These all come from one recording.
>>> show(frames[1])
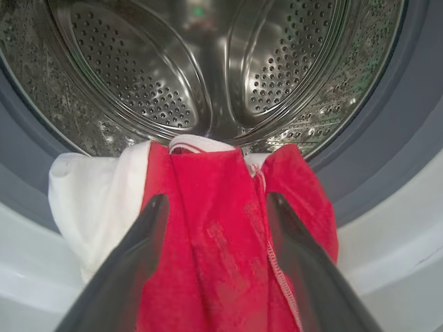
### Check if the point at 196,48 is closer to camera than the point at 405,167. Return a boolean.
False

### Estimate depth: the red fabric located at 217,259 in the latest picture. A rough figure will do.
About 0.18 metres

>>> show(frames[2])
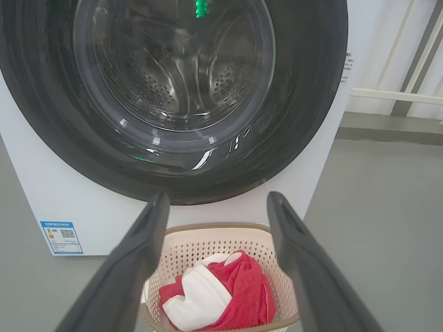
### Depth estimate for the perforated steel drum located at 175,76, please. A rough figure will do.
About 0.42 metres

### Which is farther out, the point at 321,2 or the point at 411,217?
The point at 411,217

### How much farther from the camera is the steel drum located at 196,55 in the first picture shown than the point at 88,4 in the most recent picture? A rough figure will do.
0.10 metres

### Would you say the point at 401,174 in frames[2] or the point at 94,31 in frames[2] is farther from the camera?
The point at 401,174 in frames[2]

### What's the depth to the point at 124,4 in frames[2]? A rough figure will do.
About 0.35 metres

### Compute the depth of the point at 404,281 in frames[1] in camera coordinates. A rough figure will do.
About 0.21 metres

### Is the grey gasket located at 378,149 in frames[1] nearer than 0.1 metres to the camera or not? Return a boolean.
False

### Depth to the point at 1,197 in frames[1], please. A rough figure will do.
About 0.15 metres

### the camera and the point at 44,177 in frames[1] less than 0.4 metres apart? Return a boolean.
True

